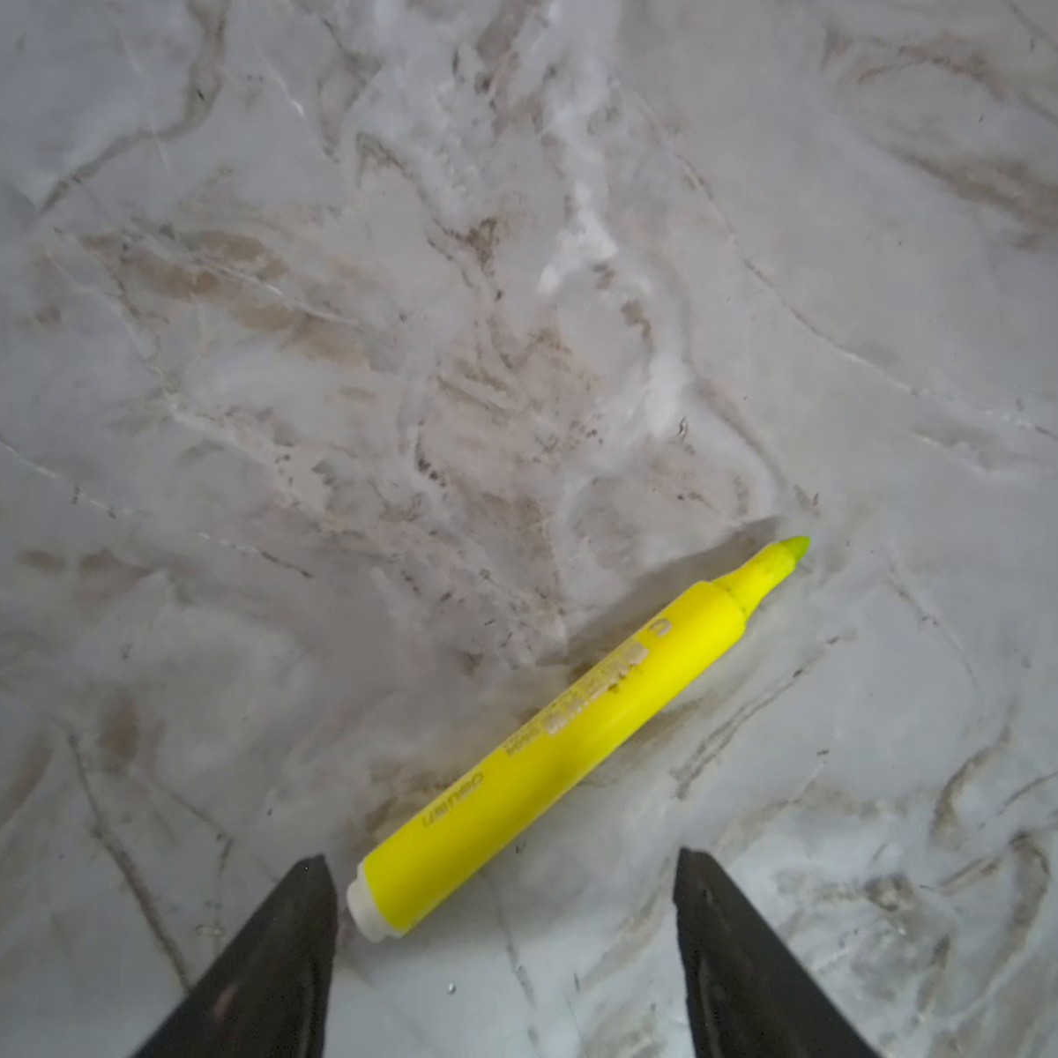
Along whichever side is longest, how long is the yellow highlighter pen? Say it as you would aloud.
Five inches
